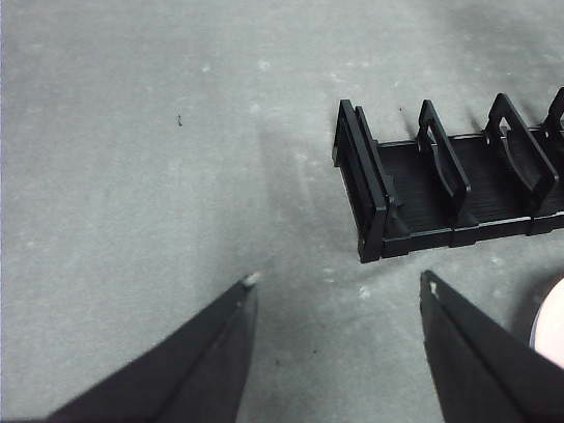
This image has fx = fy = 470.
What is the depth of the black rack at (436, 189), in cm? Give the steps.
True size ≈ 13.1 cm
Opposite edges: (496, 98), (504, 235)
Apparent size = √((504 - 496)² + (235 - 98)²) = 137 px
Distance = focal length × true size / apparent size = 470 × 13.1 / 137 = 44.9 cm
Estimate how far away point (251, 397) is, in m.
0.328
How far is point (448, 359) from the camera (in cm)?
9.8
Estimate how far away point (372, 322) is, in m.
0.369
